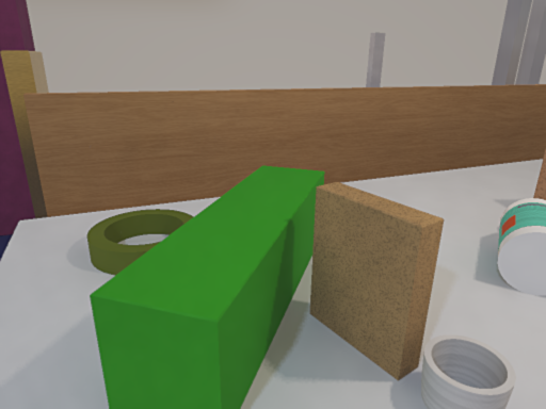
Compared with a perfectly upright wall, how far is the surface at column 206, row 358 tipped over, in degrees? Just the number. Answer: 0
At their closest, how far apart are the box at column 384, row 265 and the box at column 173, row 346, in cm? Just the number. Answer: 1.8
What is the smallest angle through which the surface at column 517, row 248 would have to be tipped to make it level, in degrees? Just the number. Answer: 90
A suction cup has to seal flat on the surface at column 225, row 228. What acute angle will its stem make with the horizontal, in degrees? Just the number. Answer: 90
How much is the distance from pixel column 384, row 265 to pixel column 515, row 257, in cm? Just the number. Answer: 16.9
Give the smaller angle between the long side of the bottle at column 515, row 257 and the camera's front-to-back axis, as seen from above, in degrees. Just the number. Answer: 29
